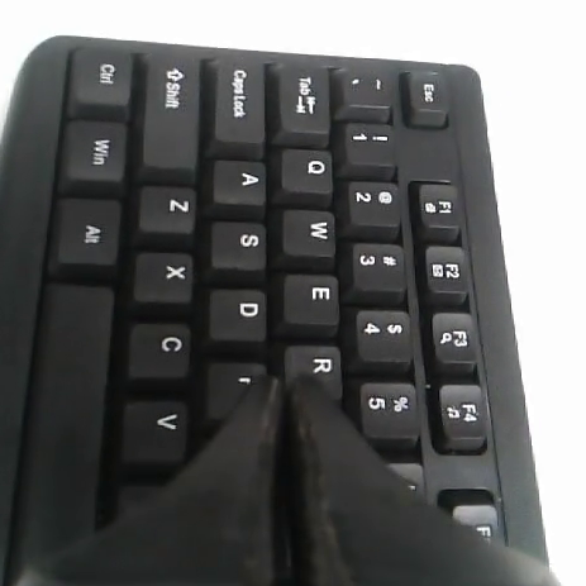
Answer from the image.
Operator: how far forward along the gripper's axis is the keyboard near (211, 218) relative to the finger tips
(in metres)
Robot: 0.062 metres
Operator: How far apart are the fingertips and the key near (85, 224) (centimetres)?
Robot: 8.0 centimetres
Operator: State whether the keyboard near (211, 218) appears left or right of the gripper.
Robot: left
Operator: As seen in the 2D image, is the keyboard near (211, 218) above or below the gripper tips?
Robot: above
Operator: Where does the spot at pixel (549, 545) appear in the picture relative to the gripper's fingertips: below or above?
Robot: below
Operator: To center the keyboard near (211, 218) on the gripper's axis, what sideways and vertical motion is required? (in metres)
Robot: 0.019 metres left, 0.030 metres up
